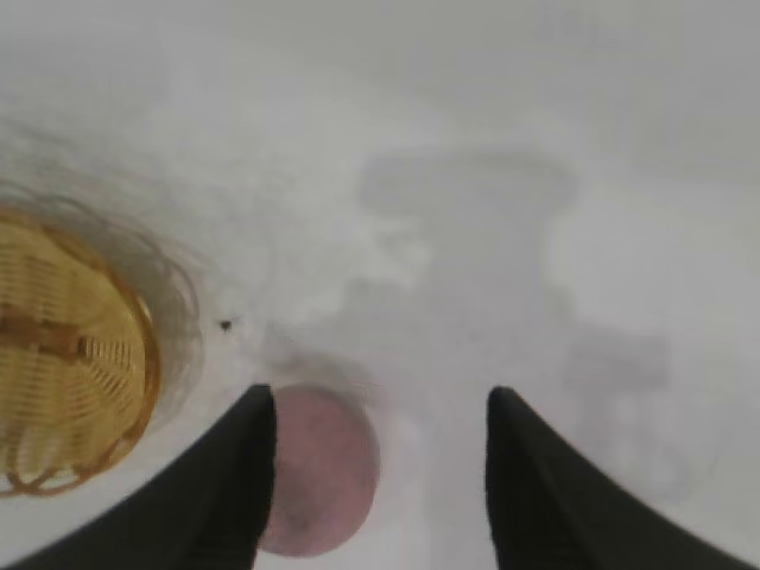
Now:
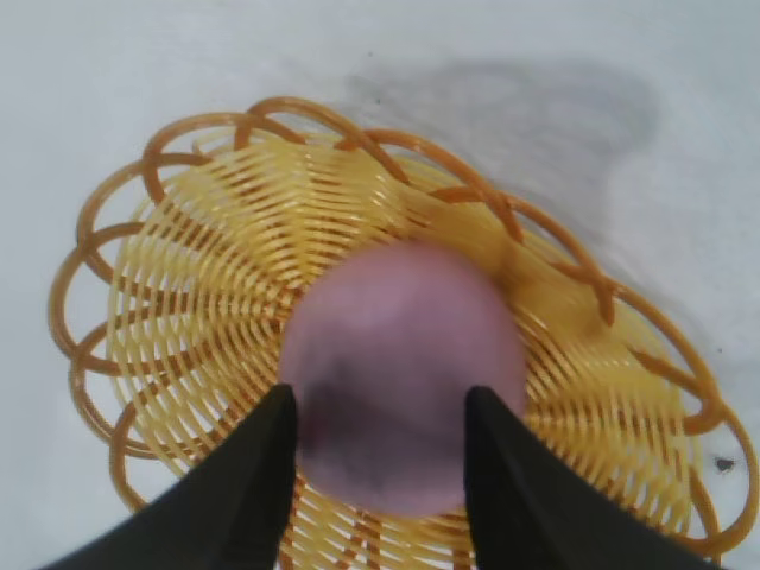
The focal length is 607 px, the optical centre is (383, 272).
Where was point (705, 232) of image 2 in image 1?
[199, 198]
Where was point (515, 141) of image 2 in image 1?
[83, 177]
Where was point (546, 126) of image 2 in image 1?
[97, 163]
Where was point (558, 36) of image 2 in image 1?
[87, 111]
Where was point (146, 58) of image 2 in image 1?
out of view
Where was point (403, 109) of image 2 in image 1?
[15, 176]
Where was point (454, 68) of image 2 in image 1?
[37, 144]
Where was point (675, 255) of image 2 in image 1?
[188, 217]
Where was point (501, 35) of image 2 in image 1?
[57, 118]
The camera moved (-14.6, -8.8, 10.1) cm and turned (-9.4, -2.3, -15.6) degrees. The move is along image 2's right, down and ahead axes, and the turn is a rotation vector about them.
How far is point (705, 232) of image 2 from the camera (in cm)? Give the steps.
Match in image 1: (199, 198)
Lens distortion: small
With the camera's turn undone = (199, 198) rotated by (9.4, 2.3, 15.6) degrees = (259, 51)
Shift in x = 259 - 705 = -446 px
Pixels from centre = 259 - 383 = -124 px
Depth = (focal length * move right - pixels from centre * move ahead) / shift = (607 * (-14.6) - (-124) * 10.1) / (-446) = (-8862.2 - (-1252.4)) / (-446) = -7609.8 / (-446) = 17.1 cm
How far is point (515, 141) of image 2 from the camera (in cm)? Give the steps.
Match in image 1: (83, 177)
Lens distortion: small
With the camera's turn undone = (83, 177) rotated by (9.4, 2.3, 15.6) degrees = (149, -3)
Shift in x = 149 - 515 = -366 px
Pixels from centre = 149 - 383 = -234 px
Depth = (focal length * move right - pixels from centre * move ahead) / shift = (607 * (-14.6) - (-234) * 10.1) / (-366) = (-8862.2 - (-2363.4)) / (-366) = -6498.8 / (-366) = 17.8 cm
